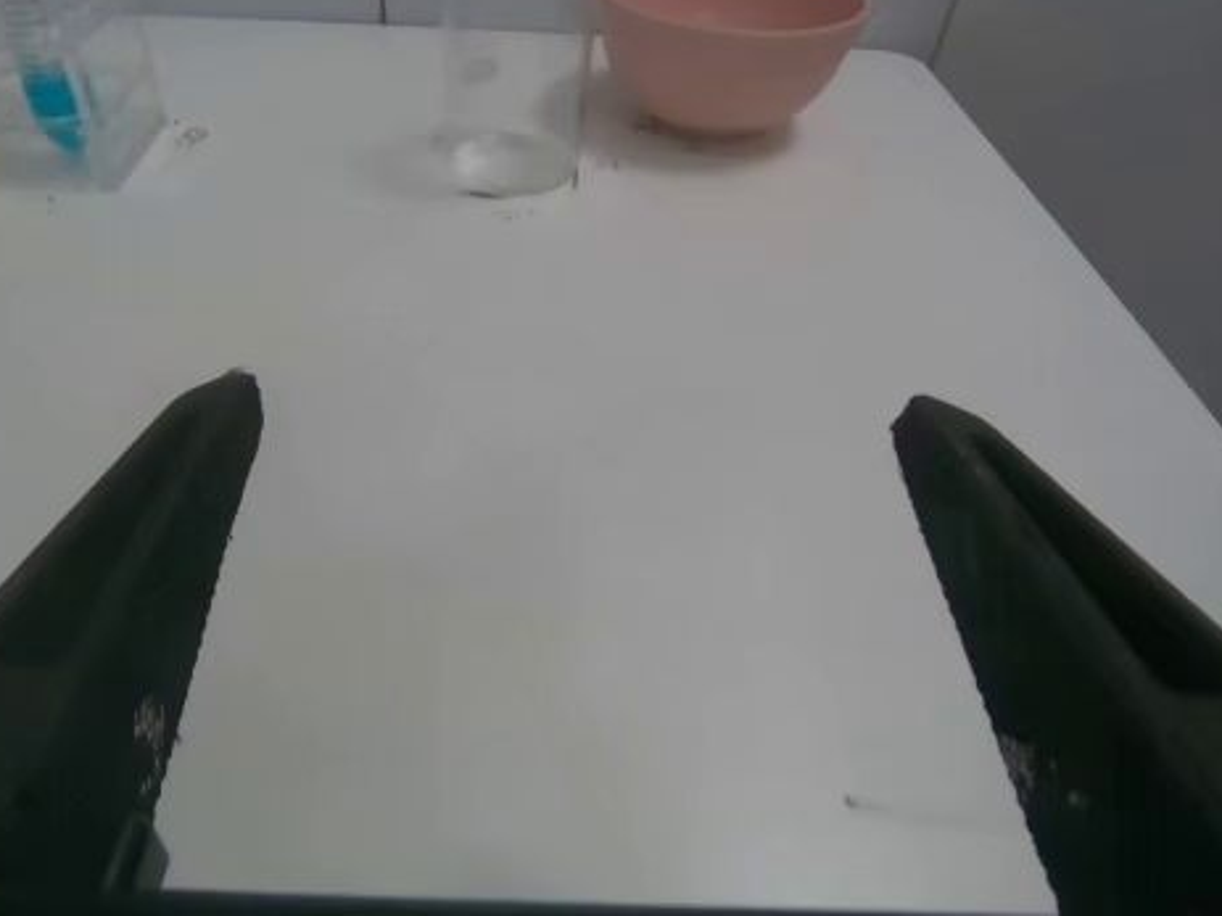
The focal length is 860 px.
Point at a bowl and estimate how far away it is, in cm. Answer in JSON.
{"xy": [732, 35], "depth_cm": 41.7}
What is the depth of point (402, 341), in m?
0.352
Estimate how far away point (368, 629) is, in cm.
25.2
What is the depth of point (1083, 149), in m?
0.652
